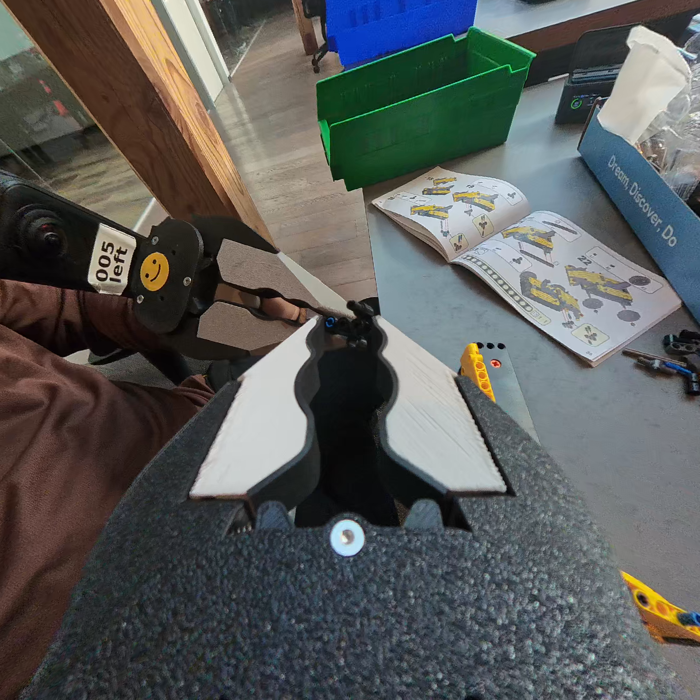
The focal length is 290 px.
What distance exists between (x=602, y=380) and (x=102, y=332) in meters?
0.528

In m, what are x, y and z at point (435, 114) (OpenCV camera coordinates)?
(0.120, -0.333, 0.415)

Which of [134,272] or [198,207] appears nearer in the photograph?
[134,272]

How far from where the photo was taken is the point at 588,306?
0.930ft

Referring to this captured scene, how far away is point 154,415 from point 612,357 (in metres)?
0.448

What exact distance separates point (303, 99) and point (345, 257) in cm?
259.5

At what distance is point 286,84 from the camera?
3.383 metres

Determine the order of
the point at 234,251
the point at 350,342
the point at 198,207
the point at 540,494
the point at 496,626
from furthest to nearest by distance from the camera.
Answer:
the point at 198,207, the point at 234,251, the point at 350,342, the point at 540,494, the point at 496,626

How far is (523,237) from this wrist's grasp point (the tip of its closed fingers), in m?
0.290

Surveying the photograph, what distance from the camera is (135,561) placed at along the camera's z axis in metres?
0.052

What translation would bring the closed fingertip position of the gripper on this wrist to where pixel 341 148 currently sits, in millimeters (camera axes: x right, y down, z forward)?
(-12, -283, 280)

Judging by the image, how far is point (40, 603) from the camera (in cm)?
18.9

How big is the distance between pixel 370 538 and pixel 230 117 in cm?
425.5

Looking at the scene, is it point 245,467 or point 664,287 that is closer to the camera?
point 245,467

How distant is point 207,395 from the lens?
16.63 inches

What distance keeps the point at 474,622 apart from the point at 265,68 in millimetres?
5629

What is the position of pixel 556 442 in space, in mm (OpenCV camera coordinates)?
(161, 72, 229)

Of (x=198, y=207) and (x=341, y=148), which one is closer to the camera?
(x=341, y=148)

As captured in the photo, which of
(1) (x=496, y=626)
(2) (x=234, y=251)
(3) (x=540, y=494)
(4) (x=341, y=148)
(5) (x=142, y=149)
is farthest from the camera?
(5) (x=142, y=149)

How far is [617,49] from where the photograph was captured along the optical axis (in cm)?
41.1

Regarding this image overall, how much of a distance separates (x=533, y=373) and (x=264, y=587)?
281mm

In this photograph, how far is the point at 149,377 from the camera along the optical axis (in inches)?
36.78

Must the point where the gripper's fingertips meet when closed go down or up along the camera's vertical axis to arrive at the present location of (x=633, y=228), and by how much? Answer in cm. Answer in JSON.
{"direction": "up", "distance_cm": 11.8}

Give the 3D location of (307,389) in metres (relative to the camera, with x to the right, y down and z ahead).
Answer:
(-0.014, 0.013, 0.099)

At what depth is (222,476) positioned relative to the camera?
0.066 metres

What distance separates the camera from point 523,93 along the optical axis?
1.778 feet

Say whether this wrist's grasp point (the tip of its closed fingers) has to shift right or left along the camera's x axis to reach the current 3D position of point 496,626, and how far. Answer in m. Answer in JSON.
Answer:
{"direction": "right", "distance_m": 0.021}
